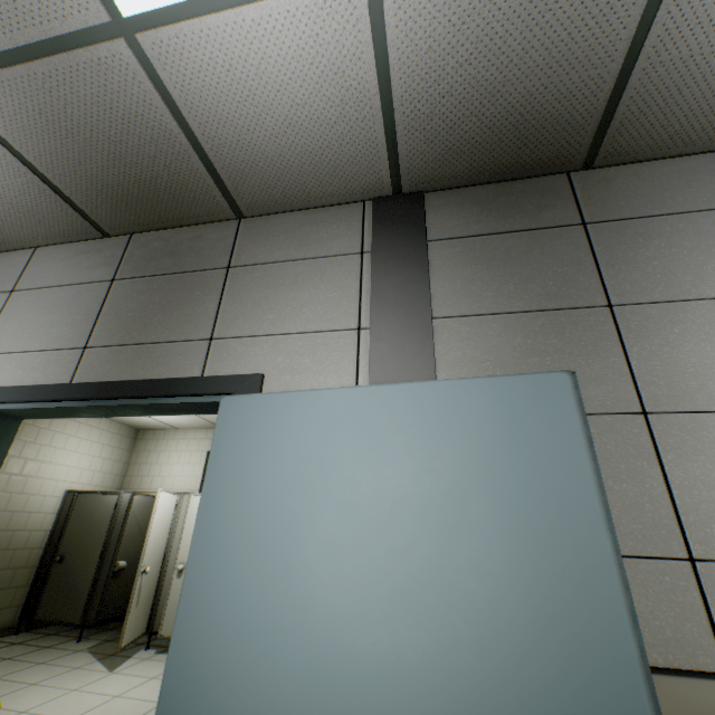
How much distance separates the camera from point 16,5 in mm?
1374

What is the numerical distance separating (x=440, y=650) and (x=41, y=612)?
23.1ft

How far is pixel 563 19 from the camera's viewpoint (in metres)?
1.36

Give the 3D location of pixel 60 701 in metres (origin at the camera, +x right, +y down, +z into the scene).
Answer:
(-2.76, 3.19, 3.32)

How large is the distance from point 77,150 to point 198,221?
25.9 inches

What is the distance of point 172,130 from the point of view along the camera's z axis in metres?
1.79

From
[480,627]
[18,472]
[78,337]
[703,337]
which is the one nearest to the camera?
[480,627]

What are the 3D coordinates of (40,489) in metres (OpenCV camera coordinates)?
(-5.02, 2.10, 5.67)

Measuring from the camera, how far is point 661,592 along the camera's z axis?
3.70 feet

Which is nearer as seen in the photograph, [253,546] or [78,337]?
[253,546]

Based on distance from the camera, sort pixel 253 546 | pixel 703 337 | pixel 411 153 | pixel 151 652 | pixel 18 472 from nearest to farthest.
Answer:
pixel 253 546
pixel 703 337
pixel 411 153
pixel 151 652
pixel 18 472

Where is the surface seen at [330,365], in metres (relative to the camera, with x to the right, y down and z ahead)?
(-0.13, 0.04, 1.72)

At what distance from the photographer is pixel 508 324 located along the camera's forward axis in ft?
5.34

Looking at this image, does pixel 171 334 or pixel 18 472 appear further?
pixel 18 472

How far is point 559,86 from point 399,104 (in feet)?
2.27

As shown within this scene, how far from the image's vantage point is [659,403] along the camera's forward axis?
4.48ft

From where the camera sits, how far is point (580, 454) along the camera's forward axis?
1146 millimetres

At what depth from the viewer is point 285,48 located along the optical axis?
1471mm

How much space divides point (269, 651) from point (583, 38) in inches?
99.0

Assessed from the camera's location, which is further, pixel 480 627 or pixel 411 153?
pixel 411 153

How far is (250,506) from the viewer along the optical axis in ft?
4.53

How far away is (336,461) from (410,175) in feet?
5.17

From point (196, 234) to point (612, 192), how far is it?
242 centimetres
